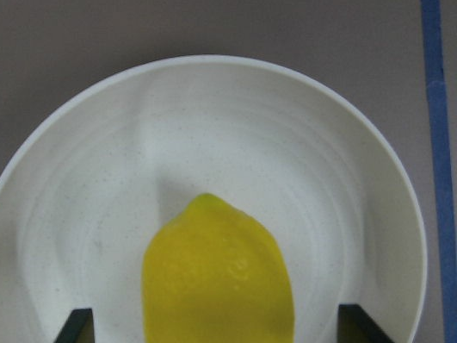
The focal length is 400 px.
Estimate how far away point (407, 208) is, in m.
0.181
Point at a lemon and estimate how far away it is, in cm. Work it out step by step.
Location: (219, 310)
Endpoints: (142, 285), (289, 285)
Span in pixels = 289 - 142 = 147 px
True span ≈ 5.5 cm
Depth = focal length × true span / span in pixels = 400 × 5.5 / 147 = 15.0 cm
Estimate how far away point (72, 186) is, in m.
0.180
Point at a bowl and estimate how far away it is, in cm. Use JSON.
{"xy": [245, 131], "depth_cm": 18.5}
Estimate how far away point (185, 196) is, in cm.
18.9
